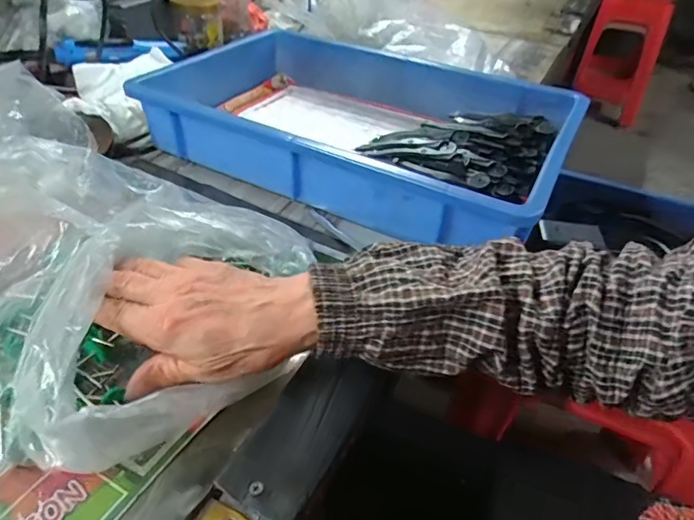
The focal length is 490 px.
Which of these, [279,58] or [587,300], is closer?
[587,300]

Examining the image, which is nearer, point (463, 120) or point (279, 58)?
point (463, 120)

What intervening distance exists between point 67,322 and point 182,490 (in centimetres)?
11.3

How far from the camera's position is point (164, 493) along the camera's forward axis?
0.258m

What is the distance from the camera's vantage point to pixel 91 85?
0.626 m

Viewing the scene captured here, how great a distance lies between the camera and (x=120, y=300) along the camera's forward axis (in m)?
0.302

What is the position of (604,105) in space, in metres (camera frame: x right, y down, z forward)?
(1.188, -0.715, 2.293)

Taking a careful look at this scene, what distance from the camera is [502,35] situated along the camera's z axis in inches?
41.18

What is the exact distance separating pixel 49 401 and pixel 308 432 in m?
0.141

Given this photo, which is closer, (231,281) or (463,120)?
(231,281)

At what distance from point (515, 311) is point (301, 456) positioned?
151mm

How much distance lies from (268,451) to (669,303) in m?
0.238

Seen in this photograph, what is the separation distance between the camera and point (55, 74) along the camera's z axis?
0.652 metres

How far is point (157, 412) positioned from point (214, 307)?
0.064m

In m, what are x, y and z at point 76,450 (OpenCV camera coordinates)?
(-0.137, 0.097, 0.242)

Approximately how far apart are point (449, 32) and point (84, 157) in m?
0.585

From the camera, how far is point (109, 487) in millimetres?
262

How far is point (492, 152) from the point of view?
54.2 cm

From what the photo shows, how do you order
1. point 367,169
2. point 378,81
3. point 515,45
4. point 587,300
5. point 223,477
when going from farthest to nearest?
point 515,45 → point 378,81 → point 367,169 → point 587,300 → point 223,477

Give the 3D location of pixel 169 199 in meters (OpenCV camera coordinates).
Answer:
(-0.163, -0.055, 0.440)

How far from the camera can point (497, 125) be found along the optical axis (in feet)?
1.846

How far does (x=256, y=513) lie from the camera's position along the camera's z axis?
0.255 m

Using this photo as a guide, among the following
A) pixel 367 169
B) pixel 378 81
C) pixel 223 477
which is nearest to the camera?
pixel 223 477
